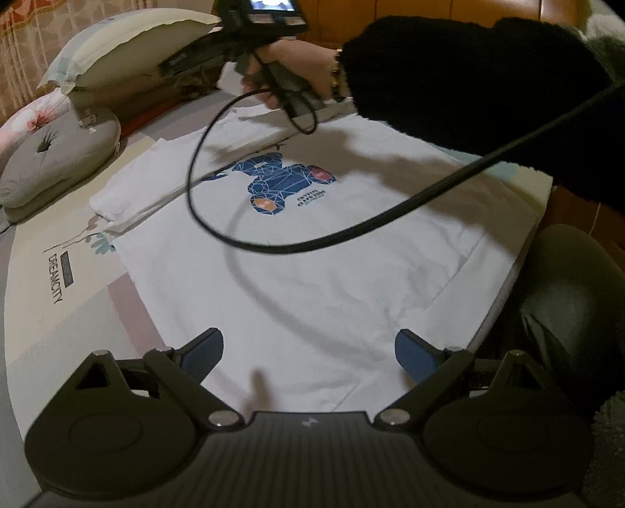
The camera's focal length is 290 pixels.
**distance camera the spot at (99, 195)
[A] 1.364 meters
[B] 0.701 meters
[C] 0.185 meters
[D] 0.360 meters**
D

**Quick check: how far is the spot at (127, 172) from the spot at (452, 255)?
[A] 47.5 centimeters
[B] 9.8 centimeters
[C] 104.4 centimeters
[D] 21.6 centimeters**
A

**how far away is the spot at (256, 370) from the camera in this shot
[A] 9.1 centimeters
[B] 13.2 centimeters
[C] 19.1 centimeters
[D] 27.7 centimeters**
C

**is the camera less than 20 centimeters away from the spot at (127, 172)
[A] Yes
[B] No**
B

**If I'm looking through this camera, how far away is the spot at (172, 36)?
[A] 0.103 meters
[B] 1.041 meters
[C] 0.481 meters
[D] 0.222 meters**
C

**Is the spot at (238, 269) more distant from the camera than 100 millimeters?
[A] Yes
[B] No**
A

